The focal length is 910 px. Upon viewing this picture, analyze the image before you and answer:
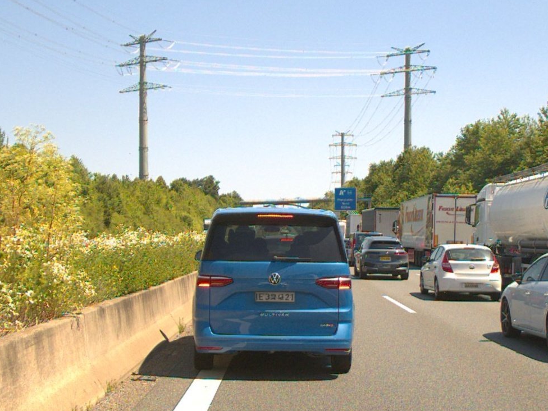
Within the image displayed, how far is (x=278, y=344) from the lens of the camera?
9921 millimetres

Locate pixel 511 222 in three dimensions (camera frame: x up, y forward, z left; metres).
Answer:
(-0.56, 30.11, -7.94)

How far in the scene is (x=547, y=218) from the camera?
26.0 metres

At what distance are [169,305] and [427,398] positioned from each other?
21.5 ft

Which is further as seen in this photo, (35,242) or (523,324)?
(523,324)

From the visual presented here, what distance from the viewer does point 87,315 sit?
891 cm

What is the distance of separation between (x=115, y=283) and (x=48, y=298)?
2.46m

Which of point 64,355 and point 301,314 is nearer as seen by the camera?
point 64,355

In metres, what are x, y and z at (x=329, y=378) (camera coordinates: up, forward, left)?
(-1.85, 10.12, -0.62)

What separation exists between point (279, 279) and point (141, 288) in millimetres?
2927

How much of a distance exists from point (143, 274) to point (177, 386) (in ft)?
9.79

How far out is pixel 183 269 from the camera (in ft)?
57.3

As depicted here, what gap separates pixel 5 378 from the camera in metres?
6.30

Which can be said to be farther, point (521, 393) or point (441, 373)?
point (441, 373)

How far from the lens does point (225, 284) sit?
10126mm

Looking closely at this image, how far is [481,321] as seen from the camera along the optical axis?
1782cm

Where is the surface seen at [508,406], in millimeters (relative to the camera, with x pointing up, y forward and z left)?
(-1818, 8505, -2226)

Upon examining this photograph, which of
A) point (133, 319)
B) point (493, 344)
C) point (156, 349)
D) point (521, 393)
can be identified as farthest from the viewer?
point (493, 344)

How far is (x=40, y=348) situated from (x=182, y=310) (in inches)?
357

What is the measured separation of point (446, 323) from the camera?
1731 centimetres

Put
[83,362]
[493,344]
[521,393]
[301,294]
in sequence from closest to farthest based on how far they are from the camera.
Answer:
1. [83,362]
2. [521,393]
3. [301,294]
4. [493,344]

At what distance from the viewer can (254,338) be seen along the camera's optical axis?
9925mm

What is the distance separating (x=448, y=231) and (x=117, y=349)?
41600mm
